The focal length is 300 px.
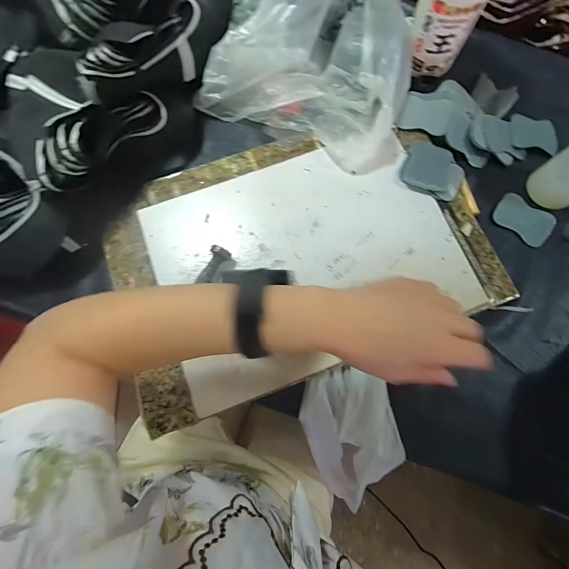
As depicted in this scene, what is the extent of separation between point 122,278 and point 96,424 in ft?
0.81

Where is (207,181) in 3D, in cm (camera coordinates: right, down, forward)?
(-11.2, -14.9, 44.1)

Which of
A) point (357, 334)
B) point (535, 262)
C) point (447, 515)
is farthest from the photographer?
point (447, 515)

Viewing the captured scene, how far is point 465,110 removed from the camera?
1.476ft

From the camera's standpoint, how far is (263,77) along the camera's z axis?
441mm

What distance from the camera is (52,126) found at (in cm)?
35.0

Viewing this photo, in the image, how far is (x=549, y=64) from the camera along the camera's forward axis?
1.617 ft

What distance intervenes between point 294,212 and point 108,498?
0.36 meters

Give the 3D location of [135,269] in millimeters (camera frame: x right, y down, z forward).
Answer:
(-198, -19, 404)

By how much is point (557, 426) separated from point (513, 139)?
0.39m

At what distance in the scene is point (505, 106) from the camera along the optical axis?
18.29 inches

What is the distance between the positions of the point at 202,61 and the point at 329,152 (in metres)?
0.22

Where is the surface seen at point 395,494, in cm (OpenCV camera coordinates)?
(36.3, 68.8, 99.9)

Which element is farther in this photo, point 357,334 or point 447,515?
point 447,515

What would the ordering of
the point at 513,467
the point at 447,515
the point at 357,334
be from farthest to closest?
the point at 447,515, the point at 513,467, the point at 357,334

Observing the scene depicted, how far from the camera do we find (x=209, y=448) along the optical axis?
466 mm

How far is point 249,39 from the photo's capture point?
41.0 centimetres

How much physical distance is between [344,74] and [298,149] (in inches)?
5.41

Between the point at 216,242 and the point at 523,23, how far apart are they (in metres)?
0.58

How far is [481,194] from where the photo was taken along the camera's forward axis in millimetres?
496

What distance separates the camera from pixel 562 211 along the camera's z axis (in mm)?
427

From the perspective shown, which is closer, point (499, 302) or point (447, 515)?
point (499, 302)

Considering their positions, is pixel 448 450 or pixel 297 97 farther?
pixel 297 97
